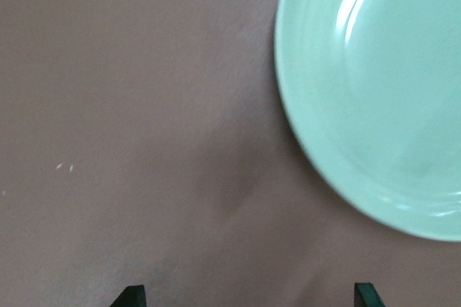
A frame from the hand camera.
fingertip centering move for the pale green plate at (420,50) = right 9.3 centimeters; up 11.7 centimeters
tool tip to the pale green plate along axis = 4.4 centimeters
